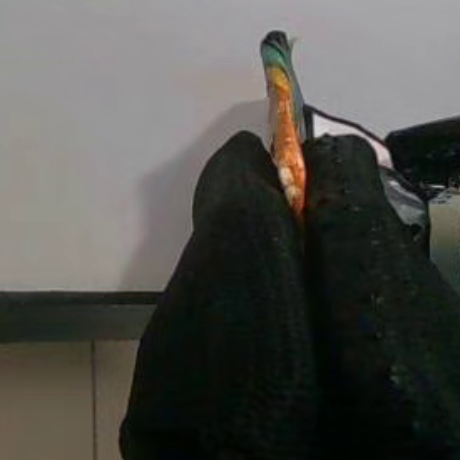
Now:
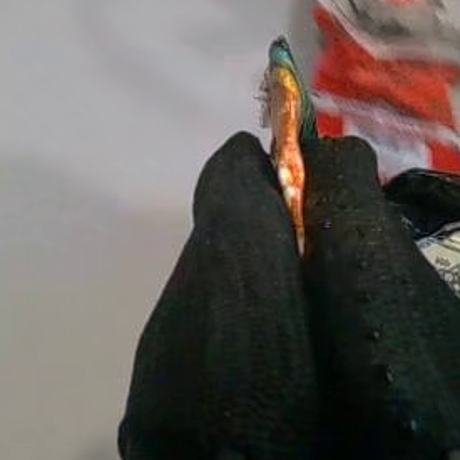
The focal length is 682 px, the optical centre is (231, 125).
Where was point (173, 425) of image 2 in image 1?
on the gripper
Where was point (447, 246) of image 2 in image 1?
moved
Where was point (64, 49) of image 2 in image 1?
out of view
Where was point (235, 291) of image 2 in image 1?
on the gripper
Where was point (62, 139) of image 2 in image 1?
out of view
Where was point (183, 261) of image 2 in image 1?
on the gripper
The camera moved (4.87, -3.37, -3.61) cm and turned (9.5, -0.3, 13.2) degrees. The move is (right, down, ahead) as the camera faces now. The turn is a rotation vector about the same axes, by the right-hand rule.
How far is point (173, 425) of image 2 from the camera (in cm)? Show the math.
Match in image 1: it moves with the camera, so can't triangulate
Depth ≈ 5.7 cm
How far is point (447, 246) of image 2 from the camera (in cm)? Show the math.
Match in image 1: it moved, so can't triangulate
Depth ≈ 10.9 cm
